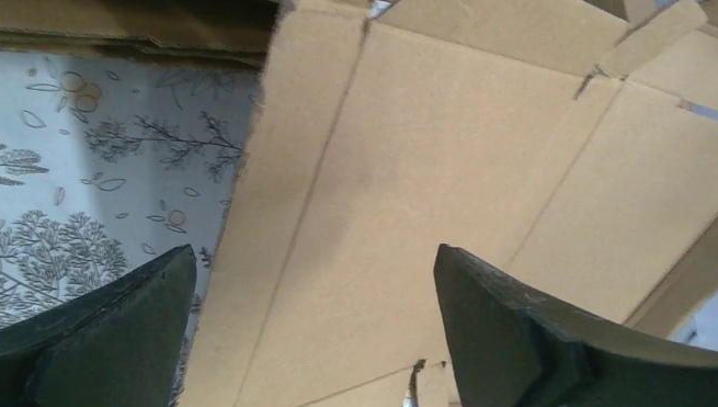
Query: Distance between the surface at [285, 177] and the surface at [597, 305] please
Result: 10.7 in
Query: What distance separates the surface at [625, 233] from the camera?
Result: 11.6 in
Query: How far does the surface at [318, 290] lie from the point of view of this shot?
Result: 7.5 in
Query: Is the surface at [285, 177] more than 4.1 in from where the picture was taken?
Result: Yep
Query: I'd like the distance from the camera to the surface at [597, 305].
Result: 13.0 in
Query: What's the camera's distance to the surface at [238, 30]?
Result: 7.3 in
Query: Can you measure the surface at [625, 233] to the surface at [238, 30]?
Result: 9.9 in
